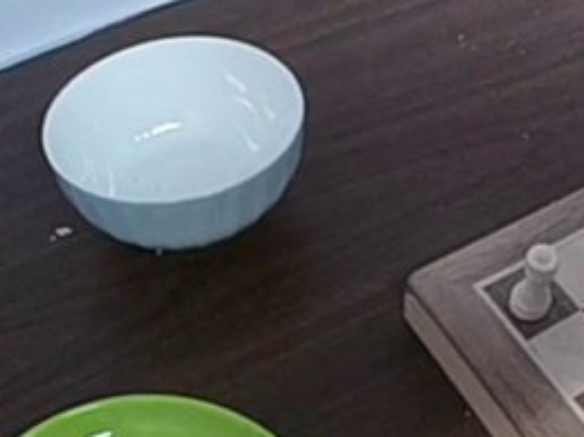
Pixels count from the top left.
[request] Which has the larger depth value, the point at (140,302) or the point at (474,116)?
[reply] the point at (474,116)
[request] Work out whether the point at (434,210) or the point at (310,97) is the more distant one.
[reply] the point at (310,97)
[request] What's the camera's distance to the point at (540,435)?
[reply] about 10.3 inches
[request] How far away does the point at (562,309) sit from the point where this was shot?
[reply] about 11.8 inches
